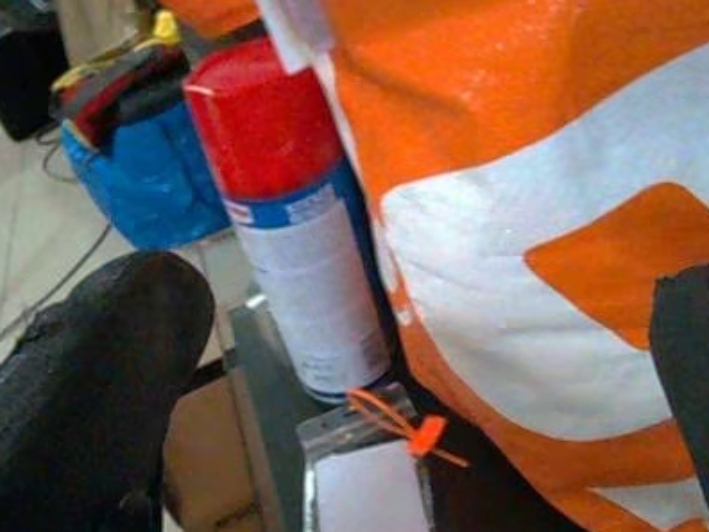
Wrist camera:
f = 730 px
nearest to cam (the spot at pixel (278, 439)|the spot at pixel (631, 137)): the spot at pixel (631, 137)
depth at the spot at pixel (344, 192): 32.1 centimetres
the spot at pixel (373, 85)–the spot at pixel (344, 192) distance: 10.0 centimetres
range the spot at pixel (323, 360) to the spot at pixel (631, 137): 23.5 centimetres
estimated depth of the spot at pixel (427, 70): 19.8 centimetres
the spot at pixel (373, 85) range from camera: 22.5 centimetres
